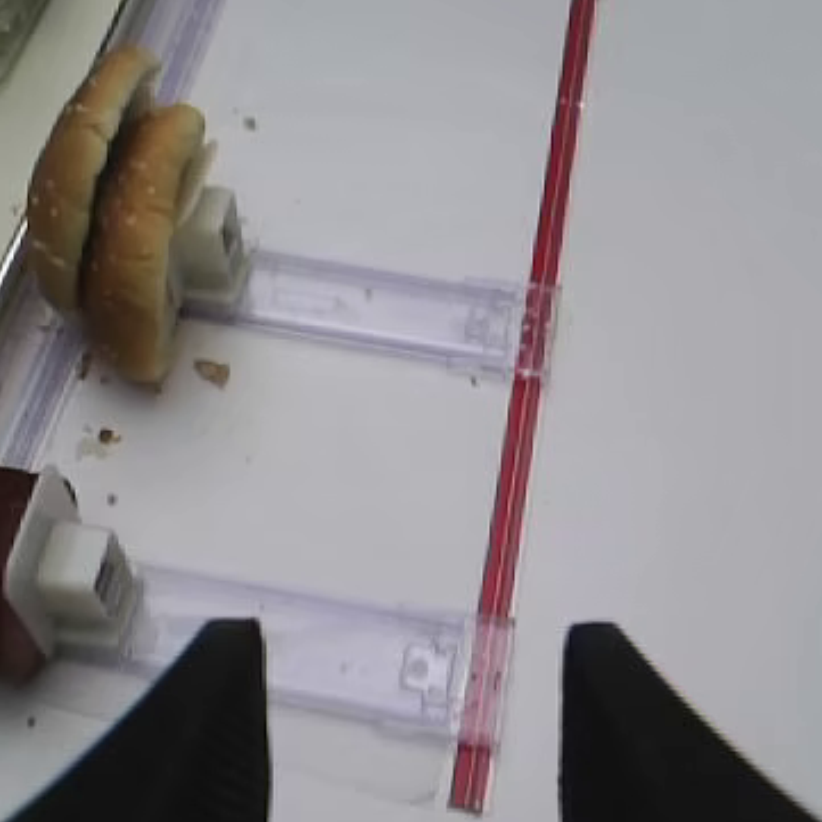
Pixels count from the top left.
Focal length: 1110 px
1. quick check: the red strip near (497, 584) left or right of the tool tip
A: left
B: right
B
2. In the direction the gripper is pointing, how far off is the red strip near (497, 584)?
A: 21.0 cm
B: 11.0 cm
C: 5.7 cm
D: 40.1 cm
A
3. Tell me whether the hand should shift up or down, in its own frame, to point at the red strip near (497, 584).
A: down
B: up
A
